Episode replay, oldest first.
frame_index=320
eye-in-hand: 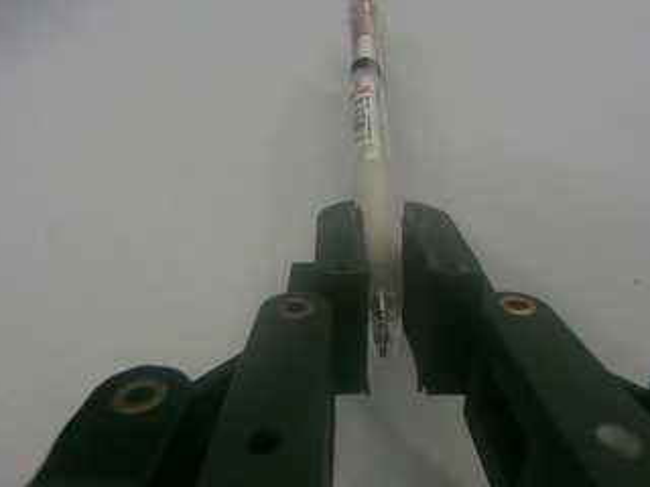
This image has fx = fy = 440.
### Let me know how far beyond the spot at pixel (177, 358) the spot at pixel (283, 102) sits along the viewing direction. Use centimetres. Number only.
5.3

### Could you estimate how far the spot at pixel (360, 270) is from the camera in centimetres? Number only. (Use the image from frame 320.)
8.0

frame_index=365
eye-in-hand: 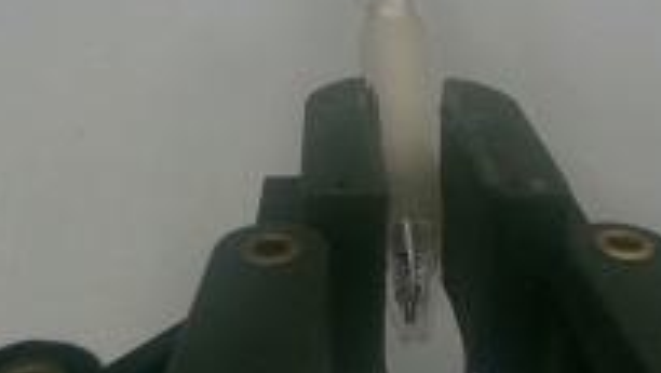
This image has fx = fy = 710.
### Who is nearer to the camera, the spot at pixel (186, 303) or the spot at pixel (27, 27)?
spot at pixel (186, 303)

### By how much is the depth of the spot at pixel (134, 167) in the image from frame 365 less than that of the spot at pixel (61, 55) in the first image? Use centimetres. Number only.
5.0

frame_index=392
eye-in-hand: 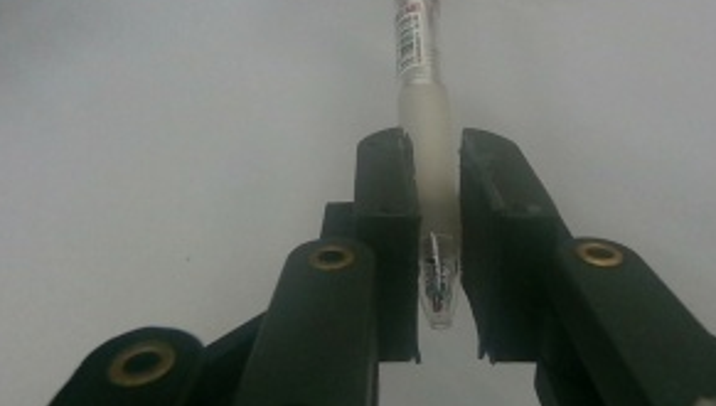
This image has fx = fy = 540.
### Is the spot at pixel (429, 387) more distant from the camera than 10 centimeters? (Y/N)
Y.

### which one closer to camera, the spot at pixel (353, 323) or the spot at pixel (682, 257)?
spot at pixel (353, 323)

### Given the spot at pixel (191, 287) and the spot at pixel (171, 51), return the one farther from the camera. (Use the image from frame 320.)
spot at pixel (171, 51)

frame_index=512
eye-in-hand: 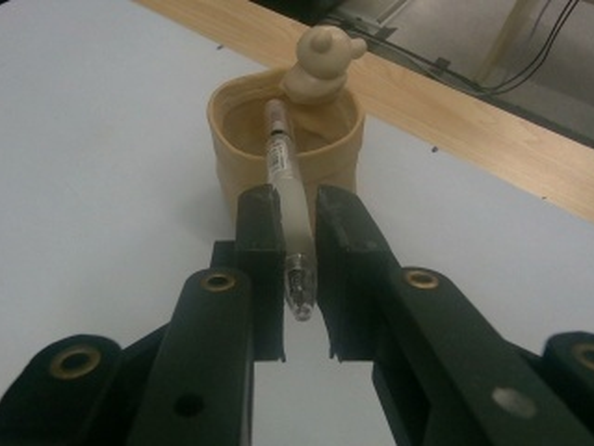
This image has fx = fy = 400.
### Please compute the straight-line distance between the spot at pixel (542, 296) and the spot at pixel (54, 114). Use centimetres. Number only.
35.2

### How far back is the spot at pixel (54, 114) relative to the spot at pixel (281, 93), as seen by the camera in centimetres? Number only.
7.0

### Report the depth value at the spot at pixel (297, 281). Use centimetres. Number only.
9.3

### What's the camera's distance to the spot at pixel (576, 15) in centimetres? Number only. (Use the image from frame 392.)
21.7

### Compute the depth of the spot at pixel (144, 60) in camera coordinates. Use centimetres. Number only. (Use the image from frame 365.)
19.2

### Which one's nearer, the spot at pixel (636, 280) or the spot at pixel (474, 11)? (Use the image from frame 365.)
spot at pixel (636, 280)

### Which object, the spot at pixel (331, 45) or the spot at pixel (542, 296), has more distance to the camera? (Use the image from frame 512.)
spot at pixel (542, 296)

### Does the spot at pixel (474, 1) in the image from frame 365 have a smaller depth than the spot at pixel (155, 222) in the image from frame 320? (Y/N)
N.

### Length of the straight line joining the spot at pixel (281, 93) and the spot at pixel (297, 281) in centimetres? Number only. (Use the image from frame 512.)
15.5

